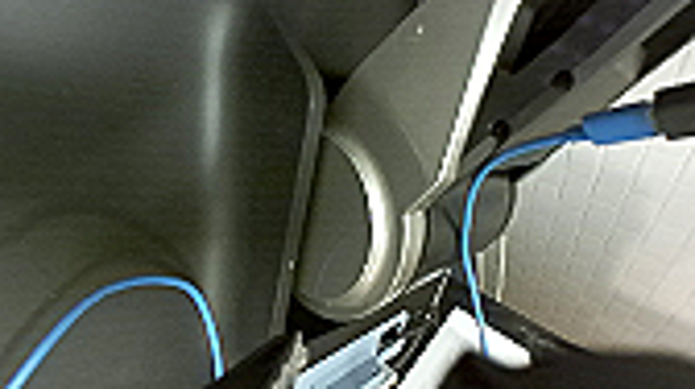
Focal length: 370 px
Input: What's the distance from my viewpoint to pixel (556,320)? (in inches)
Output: 64.0 inches.
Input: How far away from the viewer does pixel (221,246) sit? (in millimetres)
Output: 214 millimetres.
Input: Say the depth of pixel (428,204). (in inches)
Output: 7.4 inches.
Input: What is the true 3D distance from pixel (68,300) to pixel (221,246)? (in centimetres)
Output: 7.4 centimetres.
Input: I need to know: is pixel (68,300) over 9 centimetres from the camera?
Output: Yes.
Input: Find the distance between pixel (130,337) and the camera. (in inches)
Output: 7.5 inches.
